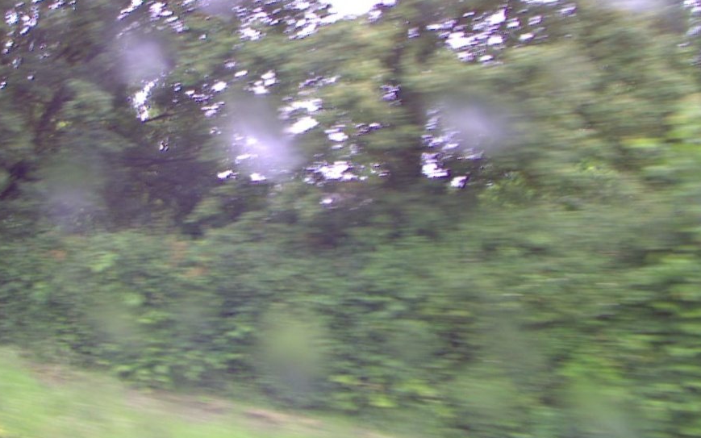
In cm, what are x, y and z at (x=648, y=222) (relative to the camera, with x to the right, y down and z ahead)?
(308, 7, 919)

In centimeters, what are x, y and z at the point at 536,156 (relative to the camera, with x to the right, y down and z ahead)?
(210, -67, 997)

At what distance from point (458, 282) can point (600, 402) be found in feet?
6.34

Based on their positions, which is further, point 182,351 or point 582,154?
point 182,351

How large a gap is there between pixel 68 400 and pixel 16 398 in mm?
650

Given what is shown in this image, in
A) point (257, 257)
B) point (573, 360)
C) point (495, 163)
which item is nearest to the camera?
point (573, 360)

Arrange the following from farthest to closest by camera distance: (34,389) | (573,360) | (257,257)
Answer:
(257,257), (573,360), (34,389)

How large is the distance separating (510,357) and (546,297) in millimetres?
849

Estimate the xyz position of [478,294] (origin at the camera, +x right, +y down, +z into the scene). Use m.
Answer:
(1.38, 0.83, 9.19)

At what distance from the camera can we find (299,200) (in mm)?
10426

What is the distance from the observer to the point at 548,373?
9.11 meters

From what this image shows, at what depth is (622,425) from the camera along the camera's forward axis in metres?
8.61

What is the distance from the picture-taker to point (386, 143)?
10.1 metres

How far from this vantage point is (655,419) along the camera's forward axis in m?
8.33

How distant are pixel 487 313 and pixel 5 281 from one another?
768cm

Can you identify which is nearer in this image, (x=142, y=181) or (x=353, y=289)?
(x=353, y=289)

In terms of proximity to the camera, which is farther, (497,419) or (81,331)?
(81,331)

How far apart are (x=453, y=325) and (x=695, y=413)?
2.52 metres

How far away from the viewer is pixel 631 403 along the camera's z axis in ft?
28.7

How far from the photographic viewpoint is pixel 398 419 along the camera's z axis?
9.64 meters

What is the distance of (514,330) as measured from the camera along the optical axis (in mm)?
9289

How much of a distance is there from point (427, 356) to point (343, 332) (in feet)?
3.60

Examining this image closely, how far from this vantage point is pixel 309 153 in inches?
397
